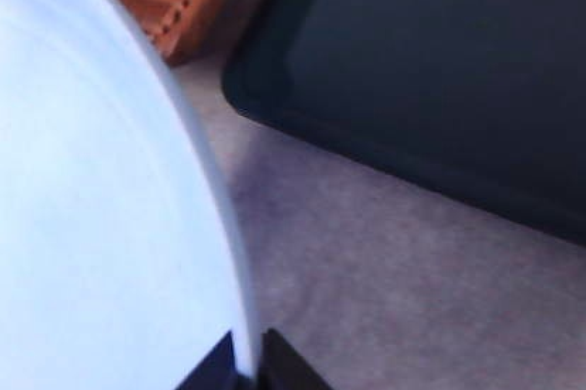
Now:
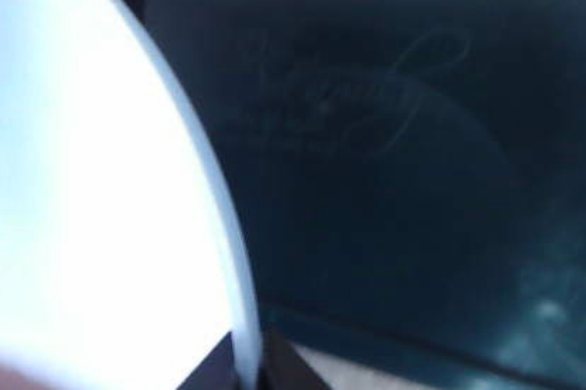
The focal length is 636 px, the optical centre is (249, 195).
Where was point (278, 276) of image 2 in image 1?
[419, 137]
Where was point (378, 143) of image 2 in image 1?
[519, 71]
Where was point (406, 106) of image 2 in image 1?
[545, 55]
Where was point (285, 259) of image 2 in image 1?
[428, 128]
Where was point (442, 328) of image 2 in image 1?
[533, 183]
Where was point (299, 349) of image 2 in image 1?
[421, 185]
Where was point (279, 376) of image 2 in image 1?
on the gripper
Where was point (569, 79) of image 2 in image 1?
out of view
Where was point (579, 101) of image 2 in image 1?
out of view
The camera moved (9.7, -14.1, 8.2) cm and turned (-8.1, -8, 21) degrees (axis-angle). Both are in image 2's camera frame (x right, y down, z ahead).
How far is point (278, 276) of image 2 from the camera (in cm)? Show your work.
Match in image 1: (419, 137)
Lens distortion: small
Corrected for the turn = (419, 137) rotated by (8.1, 8, -21) degrees = (471, -38)
Disparity in y = -38 − 276 = -314 px
Pixels from centre = -38 − 195 = -233 px
Depth = (focal length × move down − pixels from centre × move ahead) / disparity = (636 × (-14.1) − (-233) × 8.2) / (-314) = (-8967.6 − (-1910.6)) / (-314) = -7057 / (-314) = 22.5 cm
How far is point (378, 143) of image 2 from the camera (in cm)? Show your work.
Match in image 1: (519, 71)
Lens distortion: small
Corrected for the turn = (519, 71) rotated by (8.1, 8, -21) degrees = (557, -155)
Disparity in y = -155 − 143 = -298 px
Pixels from centre = -155 − 195 = -350 px
Depth = (focal length × move down − pixels from centre × move ahead) / disparity = (636 × (-14.1) − (-350) × 8.2) / (-298) = (-8967.6 − (-2870)) / (-298) = -6097.6 / (-298) = 20.5 cm
